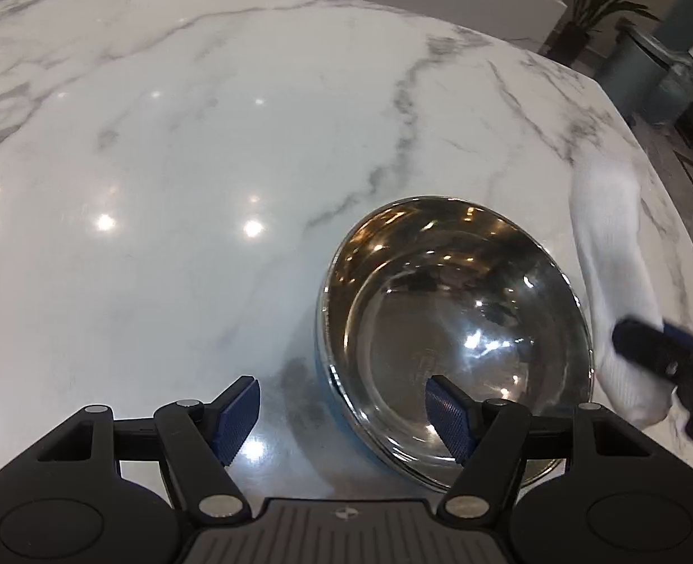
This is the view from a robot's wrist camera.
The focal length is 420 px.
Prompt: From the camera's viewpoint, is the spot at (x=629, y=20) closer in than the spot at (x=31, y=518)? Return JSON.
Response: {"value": false}

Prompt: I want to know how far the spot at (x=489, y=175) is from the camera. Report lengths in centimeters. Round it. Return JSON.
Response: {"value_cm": 31}

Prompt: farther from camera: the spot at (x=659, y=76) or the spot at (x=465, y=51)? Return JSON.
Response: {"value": "spot at (x=659, y=76)"}

